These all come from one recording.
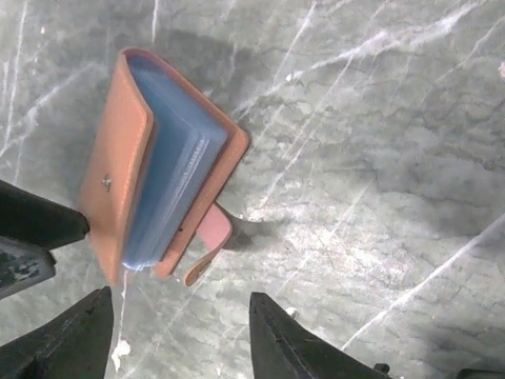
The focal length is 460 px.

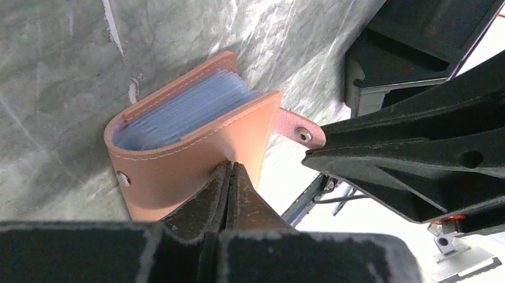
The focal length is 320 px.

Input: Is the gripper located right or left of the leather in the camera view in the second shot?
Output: right
